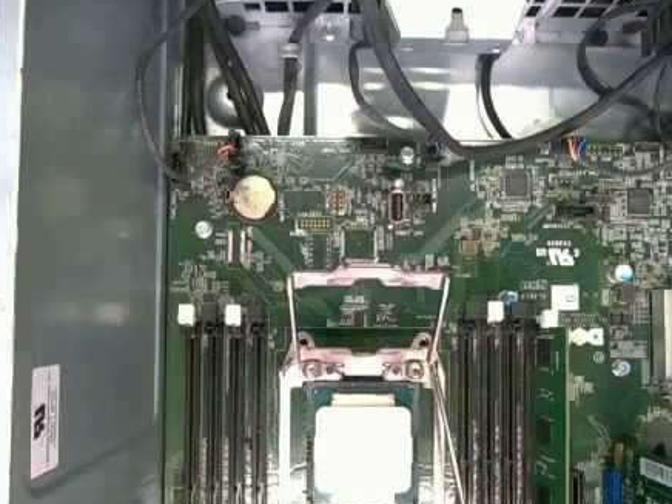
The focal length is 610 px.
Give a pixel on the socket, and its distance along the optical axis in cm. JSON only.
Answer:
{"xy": [296, 446], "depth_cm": 27.4}

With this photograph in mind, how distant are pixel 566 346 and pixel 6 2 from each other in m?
0.221

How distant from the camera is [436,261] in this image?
0.285 m

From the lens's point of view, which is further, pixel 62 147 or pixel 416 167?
pixel 416 167

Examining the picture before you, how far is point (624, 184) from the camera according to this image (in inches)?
11.37

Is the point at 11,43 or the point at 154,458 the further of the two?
the point at 154,458

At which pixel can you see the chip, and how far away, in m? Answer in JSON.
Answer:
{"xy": [362, 452], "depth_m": 0.266}

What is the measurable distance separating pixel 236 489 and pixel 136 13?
206mm

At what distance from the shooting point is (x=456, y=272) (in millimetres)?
284

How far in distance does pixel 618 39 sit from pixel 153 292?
260 mm

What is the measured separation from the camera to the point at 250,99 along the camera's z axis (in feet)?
0.995

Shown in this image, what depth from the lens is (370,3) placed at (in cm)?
22.4

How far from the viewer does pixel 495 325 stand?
27.5cm

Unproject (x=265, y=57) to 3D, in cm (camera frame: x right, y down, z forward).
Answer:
(-3.5, -9.7, 31.4)

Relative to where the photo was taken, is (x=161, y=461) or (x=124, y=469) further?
(x=161, y=461)

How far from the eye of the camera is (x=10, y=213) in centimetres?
13.7

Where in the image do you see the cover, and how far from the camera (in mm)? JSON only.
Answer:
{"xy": [321, 279], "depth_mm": 275}

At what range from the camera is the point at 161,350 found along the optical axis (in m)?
0.275

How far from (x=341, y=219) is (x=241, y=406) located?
97mm

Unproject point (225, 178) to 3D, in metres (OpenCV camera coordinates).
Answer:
(-0.051, -0.034, 0.290)
